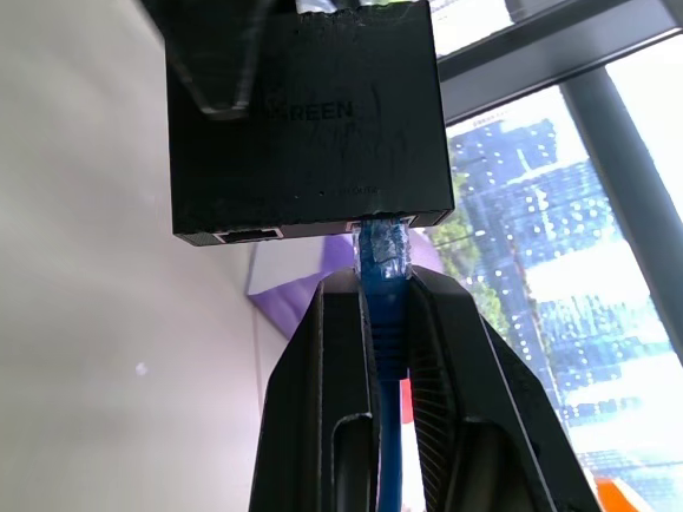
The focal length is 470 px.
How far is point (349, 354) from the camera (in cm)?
6.9
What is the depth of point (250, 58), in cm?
8.6
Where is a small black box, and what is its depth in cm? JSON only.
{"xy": [341, 140], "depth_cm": 9.4}
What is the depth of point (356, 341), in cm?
7.1
